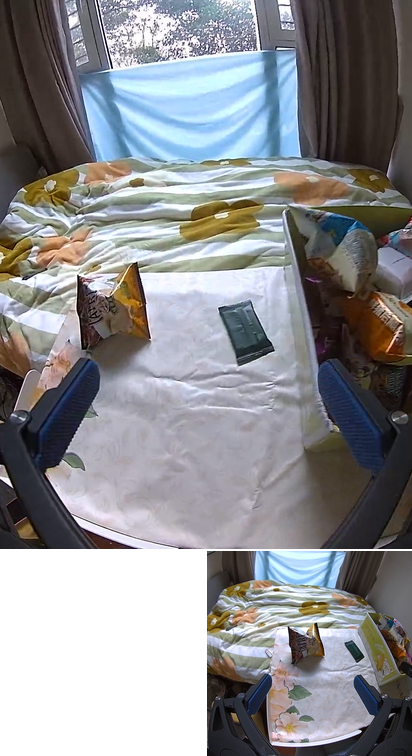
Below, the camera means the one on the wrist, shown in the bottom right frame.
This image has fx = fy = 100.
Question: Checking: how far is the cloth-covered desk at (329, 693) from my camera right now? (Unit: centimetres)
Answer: ~29.0 centimetres

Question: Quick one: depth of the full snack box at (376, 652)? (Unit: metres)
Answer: ~0.322 metres

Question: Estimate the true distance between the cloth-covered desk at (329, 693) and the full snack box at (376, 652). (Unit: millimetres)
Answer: ~245 millimetres

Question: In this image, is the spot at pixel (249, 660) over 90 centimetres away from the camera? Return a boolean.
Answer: False

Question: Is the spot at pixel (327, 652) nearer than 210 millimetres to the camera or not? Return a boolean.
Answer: False

